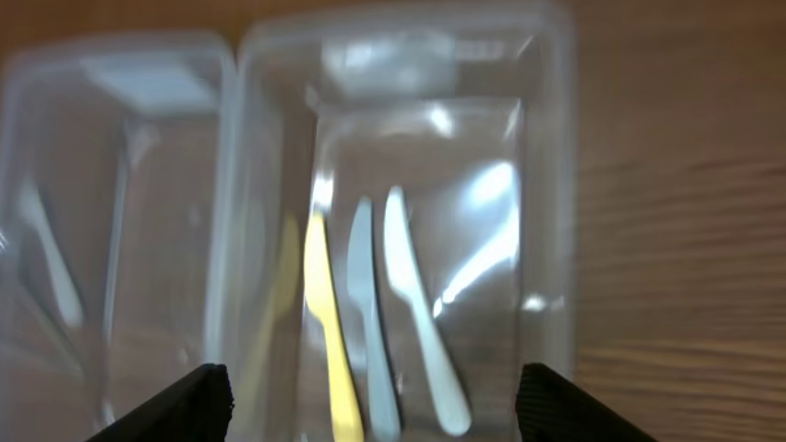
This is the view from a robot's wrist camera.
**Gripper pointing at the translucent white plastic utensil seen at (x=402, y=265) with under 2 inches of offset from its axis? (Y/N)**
N

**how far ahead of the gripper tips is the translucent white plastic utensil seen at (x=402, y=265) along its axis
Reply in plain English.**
7.9 inches or so.

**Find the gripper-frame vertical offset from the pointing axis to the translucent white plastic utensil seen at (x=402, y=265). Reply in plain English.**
The gripper should go 3.3 inches down.

